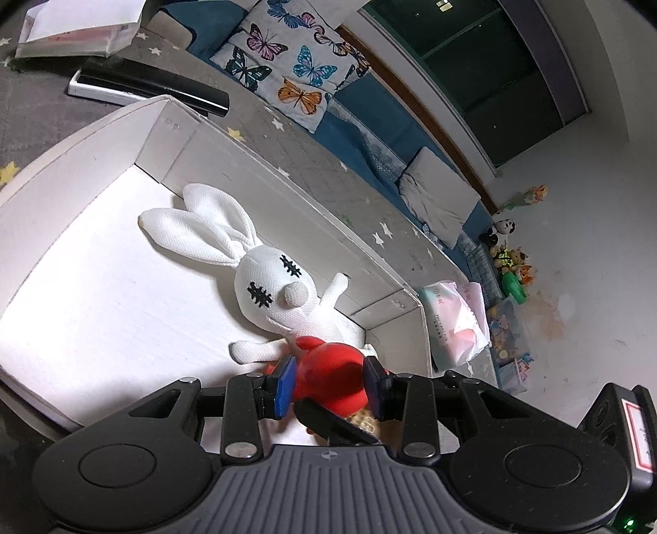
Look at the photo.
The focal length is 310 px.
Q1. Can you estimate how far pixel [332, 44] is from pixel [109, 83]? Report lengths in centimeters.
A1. Around 137.8 centimeters

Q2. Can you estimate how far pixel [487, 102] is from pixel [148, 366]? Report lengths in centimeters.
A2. Around 297.9 centimeters

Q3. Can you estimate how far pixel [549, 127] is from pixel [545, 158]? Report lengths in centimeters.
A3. Around 38.9 centimeters

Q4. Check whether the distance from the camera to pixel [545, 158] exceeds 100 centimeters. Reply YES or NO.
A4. YES

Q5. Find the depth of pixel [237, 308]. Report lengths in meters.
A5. Around 0.208 meters

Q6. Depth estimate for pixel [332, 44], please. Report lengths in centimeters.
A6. Around 111.3 centimeters

